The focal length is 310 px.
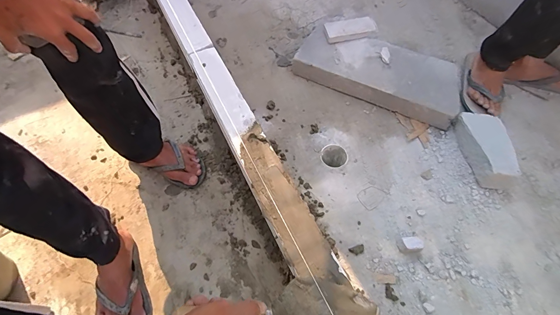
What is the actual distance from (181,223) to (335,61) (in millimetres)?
678

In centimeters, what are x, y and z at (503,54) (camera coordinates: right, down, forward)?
(60.3, -27.8, 83.5)

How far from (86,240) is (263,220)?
0.397 metres

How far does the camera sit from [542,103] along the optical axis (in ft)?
3.101

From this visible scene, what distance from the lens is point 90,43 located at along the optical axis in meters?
0.511

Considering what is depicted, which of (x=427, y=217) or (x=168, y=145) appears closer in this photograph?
(x=427, y=217)

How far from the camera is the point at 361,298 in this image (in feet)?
1.660

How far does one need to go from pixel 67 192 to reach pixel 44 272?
1.013 feet

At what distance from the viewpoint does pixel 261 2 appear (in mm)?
1246

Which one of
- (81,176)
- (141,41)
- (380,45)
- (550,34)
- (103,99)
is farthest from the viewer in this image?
(141,41)

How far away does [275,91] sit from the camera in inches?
40.75

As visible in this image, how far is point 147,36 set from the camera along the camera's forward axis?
1.199 metres

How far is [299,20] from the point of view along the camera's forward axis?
116.8 centimetres

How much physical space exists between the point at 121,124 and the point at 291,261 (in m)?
0.507

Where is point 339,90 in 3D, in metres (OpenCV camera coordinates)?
(0.196, -0.220, 1.019)

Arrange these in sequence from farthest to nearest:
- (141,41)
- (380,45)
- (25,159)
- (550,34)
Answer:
1. (141,41)
2. (380,45)
3. (550,34)
4. (25,159)

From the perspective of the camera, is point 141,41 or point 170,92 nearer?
point 170,92

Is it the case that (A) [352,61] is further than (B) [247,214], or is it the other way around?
(A) [352,61]

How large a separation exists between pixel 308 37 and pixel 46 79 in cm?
95.5

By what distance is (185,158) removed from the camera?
89.0cm

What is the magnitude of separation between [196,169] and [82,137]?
1.354 ft

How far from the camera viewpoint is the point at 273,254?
0.774 m

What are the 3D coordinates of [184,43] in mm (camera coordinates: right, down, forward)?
(-257, -309, 837)
